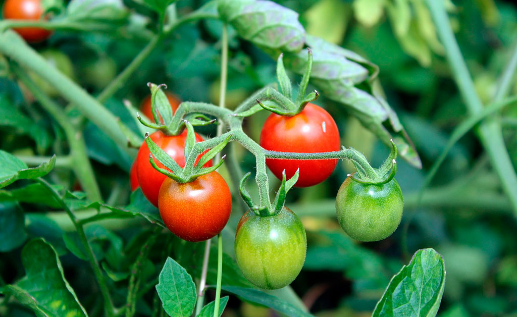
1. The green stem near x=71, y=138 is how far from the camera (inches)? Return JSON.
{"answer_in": 13.1}
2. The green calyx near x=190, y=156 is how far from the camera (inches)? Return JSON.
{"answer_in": 8.6}
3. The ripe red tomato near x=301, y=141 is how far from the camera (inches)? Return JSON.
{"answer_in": 9.5}
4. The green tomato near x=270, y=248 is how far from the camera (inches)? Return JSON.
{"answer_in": 8.5}
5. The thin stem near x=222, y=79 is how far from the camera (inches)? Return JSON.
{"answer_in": 11.9}
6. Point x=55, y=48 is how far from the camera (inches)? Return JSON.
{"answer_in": 15.6}
